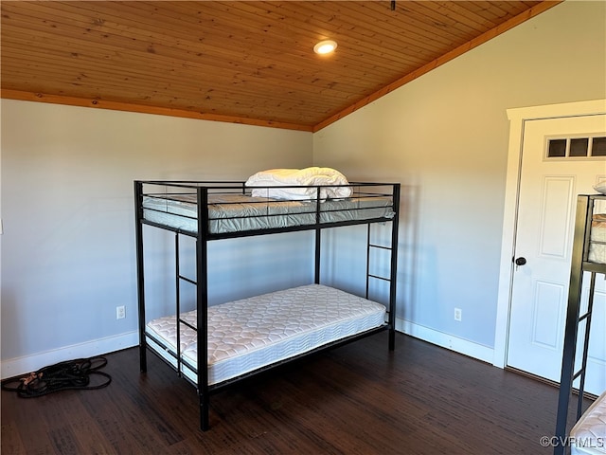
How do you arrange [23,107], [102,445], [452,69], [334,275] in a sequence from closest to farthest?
[102,445]
[23,107]
[452,69]
[334,275]

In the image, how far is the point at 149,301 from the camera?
367 cm

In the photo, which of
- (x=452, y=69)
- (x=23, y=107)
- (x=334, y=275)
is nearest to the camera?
(x=23, y=107)

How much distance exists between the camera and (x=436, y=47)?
338cm

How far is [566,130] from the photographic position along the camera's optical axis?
2922 mm

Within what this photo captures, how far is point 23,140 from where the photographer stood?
2.94 meters

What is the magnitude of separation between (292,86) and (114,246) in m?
2.07

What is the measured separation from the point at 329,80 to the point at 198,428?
2930mm

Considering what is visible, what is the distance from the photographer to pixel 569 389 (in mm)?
1777

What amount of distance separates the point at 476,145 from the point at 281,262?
7.56 feet

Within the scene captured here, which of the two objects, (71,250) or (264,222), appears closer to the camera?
(264,222)

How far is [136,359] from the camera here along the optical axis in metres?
3.41

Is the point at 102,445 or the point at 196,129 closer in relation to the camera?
the point at 102,445

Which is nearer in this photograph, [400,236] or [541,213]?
[541,213]

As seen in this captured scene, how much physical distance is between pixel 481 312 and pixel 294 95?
2.56 metres

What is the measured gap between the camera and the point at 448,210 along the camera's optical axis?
12.0 feet

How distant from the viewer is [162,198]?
2.71m

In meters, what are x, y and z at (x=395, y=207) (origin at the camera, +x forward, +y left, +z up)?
(3.58, -0.80, 0.18)

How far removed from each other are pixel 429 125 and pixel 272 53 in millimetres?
1565

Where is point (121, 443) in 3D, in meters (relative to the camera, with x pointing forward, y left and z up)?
(2.38, 1.05, -1.25)

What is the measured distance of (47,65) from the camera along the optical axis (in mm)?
2680

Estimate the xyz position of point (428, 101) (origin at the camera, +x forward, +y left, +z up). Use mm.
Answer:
(3689, -1129, 1129)

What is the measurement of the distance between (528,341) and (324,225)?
6.23ft
